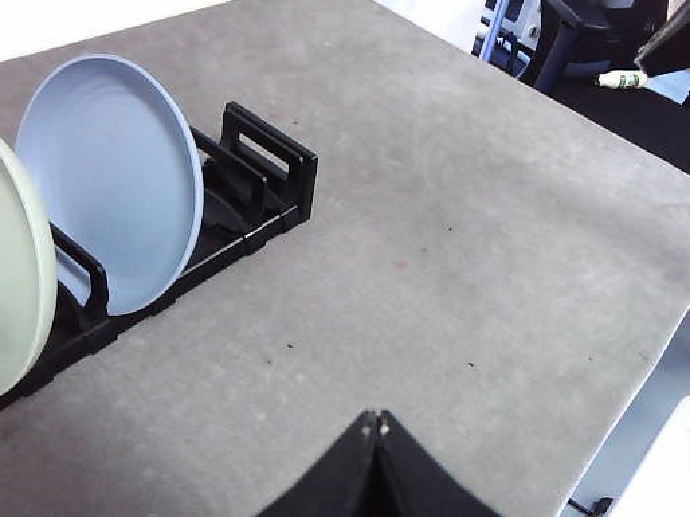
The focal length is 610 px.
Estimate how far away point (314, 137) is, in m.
0.749
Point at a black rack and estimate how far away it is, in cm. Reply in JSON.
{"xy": [259, 192], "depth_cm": 57.0}
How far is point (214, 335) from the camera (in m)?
0.523
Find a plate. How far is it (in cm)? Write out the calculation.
Location: (106, 149)
Edges: (56, 70), (181, 271)
Size in the image = √((181 - 56)² + (271 - 70)²) = 237 px
Real size ≈ 18.1 cm
Distance = focal length × real size / size in the image = 610 × 18.1 / 237 = 46.6 cm
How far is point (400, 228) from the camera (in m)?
0.664
